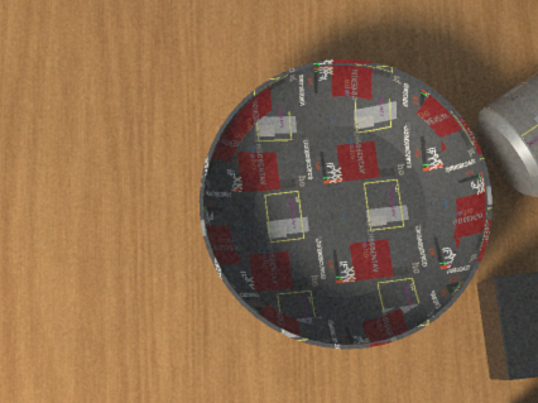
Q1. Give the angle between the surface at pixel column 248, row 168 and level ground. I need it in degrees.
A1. Approx. 40 degrees

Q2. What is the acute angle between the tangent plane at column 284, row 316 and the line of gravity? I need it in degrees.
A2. Approx. 36 degrees

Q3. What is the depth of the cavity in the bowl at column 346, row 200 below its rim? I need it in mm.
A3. Approx. 34 mm

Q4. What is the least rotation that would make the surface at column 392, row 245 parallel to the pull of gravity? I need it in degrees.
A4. Approx. 90 degrees

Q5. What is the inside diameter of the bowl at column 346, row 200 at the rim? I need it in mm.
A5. Approx. 139 mm

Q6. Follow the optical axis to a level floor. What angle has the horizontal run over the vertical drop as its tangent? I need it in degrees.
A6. Approx. 9 degrees

